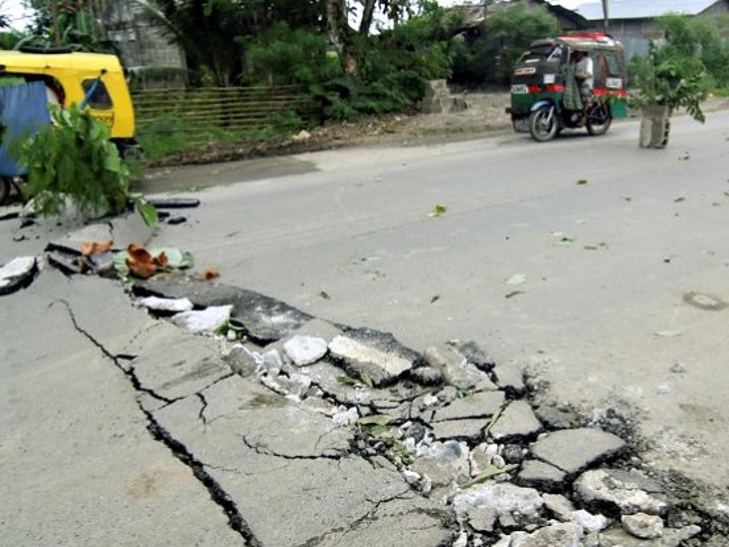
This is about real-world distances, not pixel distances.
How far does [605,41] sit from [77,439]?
498 inches

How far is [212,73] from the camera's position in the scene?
17.8 m

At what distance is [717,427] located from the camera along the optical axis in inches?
120

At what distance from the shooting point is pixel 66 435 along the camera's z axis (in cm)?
319

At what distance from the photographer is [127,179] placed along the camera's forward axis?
7065 mm

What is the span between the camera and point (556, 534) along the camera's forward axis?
2.30 m

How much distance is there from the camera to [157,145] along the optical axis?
13.0 m

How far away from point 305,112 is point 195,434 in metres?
13.7

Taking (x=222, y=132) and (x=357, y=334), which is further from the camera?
(x=222, y=132)

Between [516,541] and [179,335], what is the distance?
2.51 m

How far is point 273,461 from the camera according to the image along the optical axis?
2812mm

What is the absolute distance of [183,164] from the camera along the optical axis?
39.4 ft

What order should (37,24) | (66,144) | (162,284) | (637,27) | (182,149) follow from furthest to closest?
(637,27), (37,24), (182,149), (66,144), (162,284)

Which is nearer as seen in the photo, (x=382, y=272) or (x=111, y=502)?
(x=111, y=502)

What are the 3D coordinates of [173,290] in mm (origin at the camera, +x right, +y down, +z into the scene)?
(-1416, 127, 4997)

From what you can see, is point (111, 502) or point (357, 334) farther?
point (357, 334)

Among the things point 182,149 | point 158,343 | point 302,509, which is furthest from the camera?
point 182,149

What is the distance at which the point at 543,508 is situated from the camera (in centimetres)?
252

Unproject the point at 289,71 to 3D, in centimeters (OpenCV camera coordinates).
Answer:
(-179, -482, 1602)

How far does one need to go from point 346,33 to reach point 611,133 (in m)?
6.71

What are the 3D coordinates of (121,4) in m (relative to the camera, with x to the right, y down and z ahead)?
(-6.77, -7.52, 18.88)

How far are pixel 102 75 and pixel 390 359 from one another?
7.74 metres

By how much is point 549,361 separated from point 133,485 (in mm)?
2260
